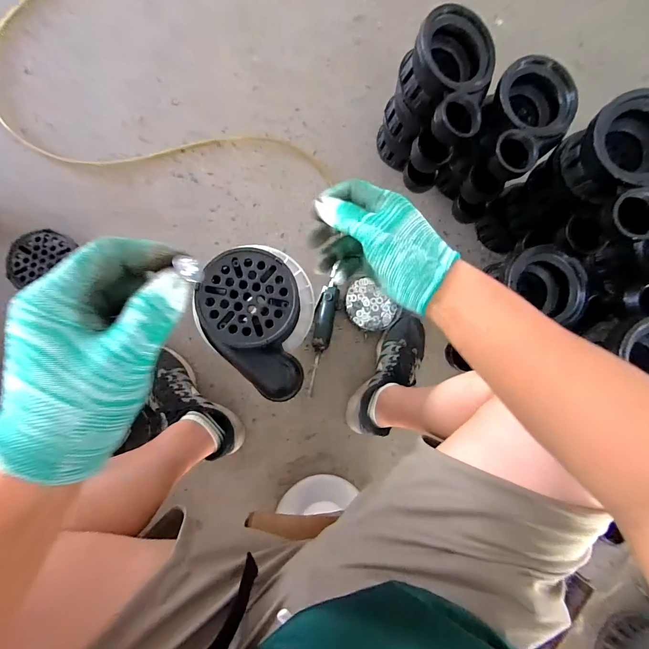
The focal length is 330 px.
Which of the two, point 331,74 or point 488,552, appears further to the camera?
point 331,74

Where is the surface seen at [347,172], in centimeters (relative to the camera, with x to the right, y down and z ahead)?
(5.4, -35.8, 77.4)

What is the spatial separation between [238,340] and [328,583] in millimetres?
292

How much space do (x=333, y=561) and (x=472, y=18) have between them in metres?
0.82

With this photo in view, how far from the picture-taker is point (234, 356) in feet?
1.57

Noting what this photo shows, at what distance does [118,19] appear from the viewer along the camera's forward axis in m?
0.75

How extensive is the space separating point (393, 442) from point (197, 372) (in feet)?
1.58

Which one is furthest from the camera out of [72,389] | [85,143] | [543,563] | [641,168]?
[85,143]

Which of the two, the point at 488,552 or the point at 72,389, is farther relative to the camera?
the point at 488,552

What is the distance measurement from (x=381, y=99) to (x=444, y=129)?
1.131ft

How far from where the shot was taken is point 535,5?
2.897 ft

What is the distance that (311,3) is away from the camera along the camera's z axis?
0.80 m

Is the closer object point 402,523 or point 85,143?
point 402,523

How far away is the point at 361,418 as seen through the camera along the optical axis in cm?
68.4

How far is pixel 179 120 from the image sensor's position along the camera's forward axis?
2.458ft

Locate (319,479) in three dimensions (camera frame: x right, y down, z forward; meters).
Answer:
(-0.012, 0.356, 0.755)

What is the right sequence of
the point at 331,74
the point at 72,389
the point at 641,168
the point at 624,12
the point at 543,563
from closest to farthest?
the point at 72,389, the point at 543,563, the point at 641,168, the point at 331,74, the point at 624,12

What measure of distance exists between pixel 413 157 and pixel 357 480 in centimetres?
70.6

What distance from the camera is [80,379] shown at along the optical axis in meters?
0.16

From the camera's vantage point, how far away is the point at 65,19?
0.72 metres

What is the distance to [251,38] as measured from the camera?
78.2cm

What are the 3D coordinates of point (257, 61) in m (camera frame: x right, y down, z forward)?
(-0.159, -0.625, 0.780)

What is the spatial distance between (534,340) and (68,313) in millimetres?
311
